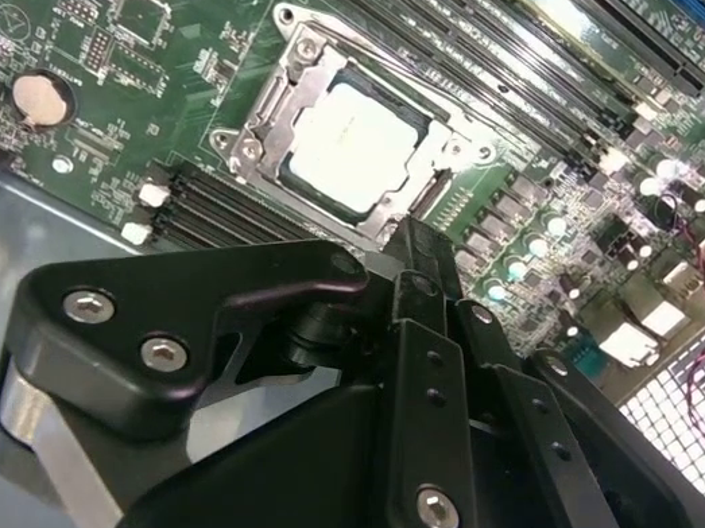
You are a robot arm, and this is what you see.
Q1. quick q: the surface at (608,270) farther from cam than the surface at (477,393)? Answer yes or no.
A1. Yes.

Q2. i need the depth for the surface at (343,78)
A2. 21.0 centimetres.

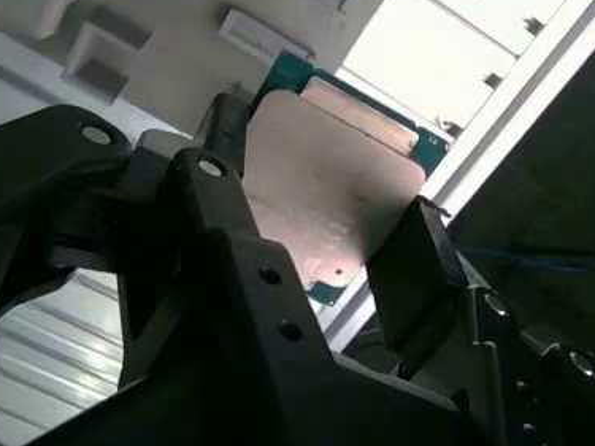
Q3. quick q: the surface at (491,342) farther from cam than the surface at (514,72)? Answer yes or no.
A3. No.

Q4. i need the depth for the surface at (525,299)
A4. 146.2 centimetres.

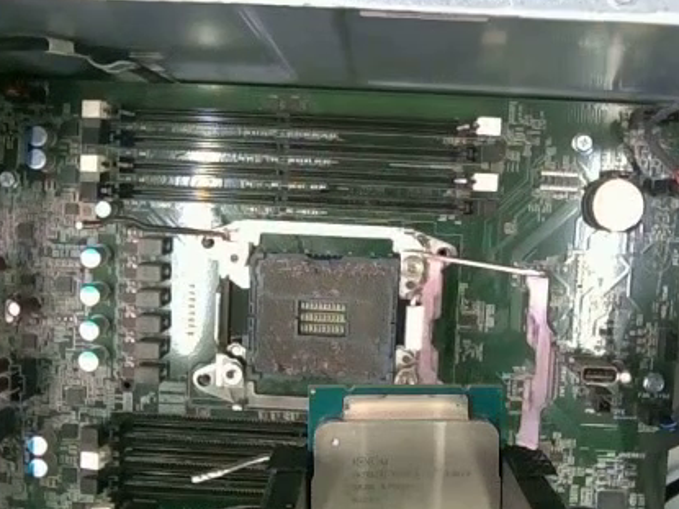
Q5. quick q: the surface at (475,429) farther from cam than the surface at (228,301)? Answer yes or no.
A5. No.

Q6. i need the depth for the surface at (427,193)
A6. 25.7 centimetres.

